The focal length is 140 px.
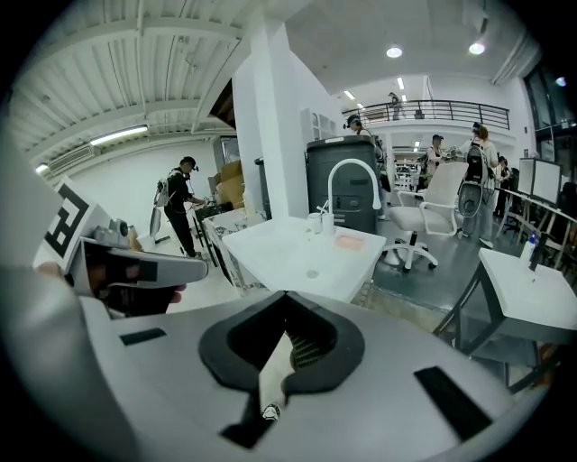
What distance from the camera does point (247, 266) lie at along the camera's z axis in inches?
19.98

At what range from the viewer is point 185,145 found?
2952mm

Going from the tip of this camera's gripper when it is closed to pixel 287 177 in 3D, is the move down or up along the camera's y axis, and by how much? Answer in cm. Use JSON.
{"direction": "up", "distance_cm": 38.7}

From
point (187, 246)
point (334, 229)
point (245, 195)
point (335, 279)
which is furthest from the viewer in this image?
point (187, 246)

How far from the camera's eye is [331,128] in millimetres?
2343

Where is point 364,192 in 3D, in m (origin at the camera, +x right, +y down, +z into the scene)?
(0.549, -0.240, 0.889)

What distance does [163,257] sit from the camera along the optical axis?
100 millimetres

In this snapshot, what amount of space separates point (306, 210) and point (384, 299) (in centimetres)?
90.5

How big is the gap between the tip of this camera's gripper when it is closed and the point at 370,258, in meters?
0.45

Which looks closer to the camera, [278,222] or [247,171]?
[278,222]

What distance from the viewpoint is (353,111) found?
4367mm

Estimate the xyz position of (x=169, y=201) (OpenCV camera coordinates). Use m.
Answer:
(-1.622, -0.333, 1.499)

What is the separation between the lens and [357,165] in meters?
0.84

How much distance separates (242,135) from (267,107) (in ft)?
3.13

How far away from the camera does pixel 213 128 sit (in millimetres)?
2933

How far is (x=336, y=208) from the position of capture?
1029 millimetres

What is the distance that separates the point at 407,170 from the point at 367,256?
5250 millimetres

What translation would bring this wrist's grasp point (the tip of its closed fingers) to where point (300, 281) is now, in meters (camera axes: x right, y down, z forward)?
(0.044, 0.114, 0.286)

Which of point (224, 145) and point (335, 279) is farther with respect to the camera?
point (224, 145)

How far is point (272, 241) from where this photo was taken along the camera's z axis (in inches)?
28.45

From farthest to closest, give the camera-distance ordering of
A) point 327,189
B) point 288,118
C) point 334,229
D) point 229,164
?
point 229,164
point 327,189
point 288,118
point 334,229

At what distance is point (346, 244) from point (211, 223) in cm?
99.8

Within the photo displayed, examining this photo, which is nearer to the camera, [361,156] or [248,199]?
[361,156]

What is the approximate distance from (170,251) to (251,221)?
2.69 meters

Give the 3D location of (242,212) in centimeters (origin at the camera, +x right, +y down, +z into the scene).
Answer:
(-47.7, -14.2, 138.0)

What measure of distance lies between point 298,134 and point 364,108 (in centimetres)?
593.6

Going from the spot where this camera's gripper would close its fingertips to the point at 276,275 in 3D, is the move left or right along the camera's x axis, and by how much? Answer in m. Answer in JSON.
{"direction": "left", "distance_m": 0.033}
